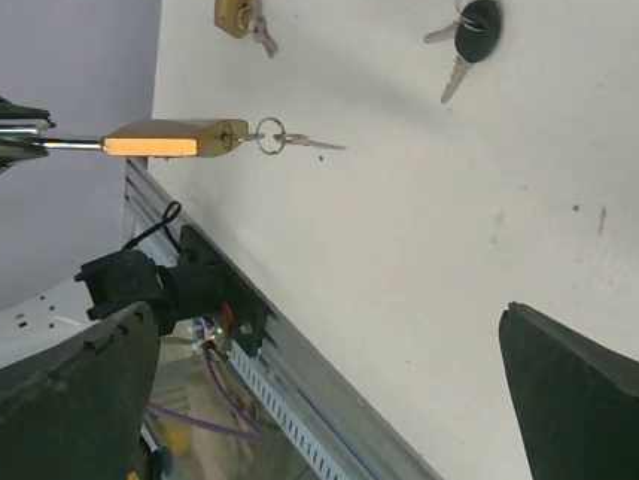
(1) Compute the depth of the brass padlock near 167,137 in camera coordinates.
Solution: 273 mm.
(2) Straight-line distance, point 557,415 to point 265,380?
Solution: 543 mm.
(3) Let me know the depth of the key near 301,142.
Solution: 524 mm.
(4) how far away is point 450,134 from the brass padlock near 167,137
Solution: 199 mm.
